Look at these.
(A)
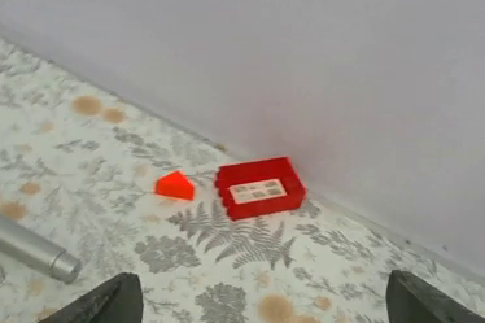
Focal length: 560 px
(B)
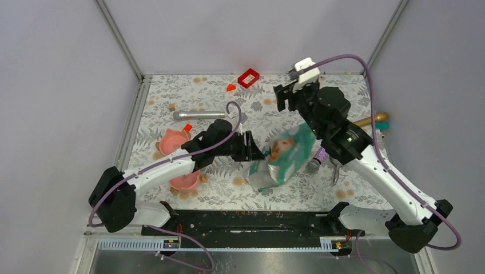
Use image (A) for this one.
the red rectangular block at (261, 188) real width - 6.9 centimeters
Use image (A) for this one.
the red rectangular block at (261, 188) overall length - 10.6 centimeters
